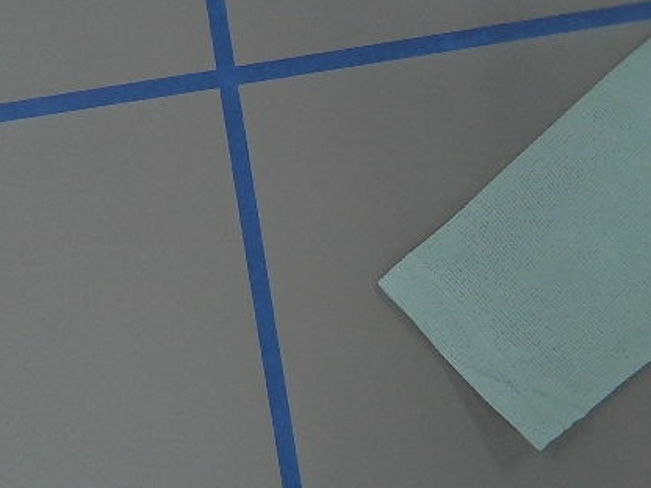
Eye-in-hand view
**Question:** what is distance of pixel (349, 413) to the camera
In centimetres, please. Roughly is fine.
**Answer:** 39 centimetres

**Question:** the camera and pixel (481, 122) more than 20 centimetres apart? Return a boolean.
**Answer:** True

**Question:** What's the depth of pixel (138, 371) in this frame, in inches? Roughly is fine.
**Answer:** 15 inches

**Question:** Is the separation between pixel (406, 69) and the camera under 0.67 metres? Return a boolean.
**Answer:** True

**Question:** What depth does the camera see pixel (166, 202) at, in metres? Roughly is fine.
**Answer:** 0.38 metres

